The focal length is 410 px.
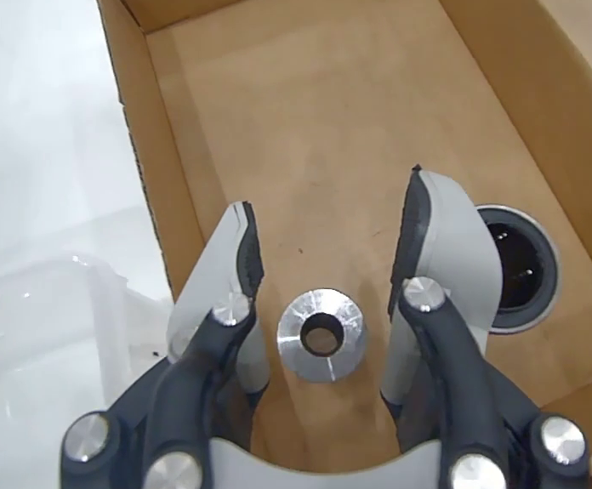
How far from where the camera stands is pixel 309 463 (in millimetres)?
208

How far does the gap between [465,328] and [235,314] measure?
0.049m

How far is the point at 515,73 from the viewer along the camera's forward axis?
21.3cm

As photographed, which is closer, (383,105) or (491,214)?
(491,214)

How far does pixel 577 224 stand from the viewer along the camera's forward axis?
210 millimetres

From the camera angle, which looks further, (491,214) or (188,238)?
(188,238)

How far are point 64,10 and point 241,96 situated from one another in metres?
0.158

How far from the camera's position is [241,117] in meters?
0.255

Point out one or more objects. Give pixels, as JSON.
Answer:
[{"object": "dark ring", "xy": [525, 282]}, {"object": "silver bushing", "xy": [321, 334]}]

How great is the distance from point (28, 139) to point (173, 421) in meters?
0.272

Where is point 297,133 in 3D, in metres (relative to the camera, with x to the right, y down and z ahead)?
(-0.002, -0.068, 0.248)

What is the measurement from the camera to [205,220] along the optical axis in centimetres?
24.3

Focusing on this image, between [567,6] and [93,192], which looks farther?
[93,192]

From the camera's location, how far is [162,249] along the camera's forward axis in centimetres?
17.4

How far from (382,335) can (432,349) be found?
0.141 metres

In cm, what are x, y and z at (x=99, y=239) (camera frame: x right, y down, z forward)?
(-11.6, -0.3, 25.2)

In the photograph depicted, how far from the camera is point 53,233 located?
10.10 inches

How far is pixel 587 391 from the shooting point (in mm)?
190
